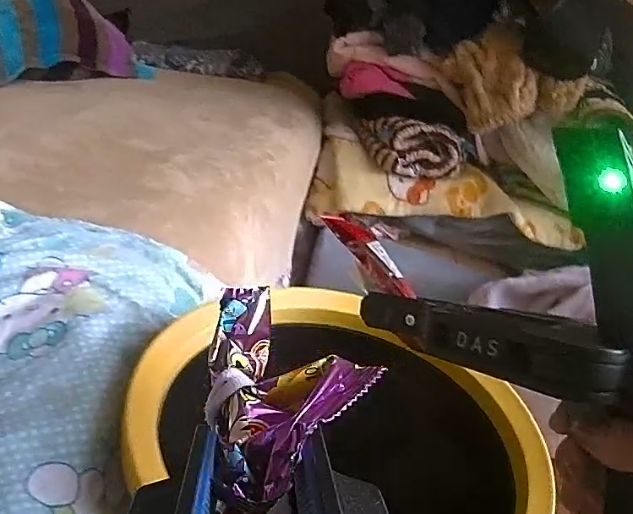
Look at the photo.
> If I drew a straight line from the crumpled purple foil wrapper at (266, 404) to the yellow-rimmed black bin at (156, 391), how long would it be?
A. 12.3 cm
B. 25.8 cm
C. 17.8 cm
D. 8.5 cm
C
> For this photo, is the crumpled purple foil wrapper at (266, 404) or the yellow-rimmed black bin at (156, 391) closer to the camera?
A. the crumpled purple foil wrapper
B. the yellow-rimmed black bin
A
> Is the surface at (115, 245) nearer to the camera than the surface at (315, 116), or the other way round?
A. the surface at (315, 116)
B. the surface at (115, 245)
B
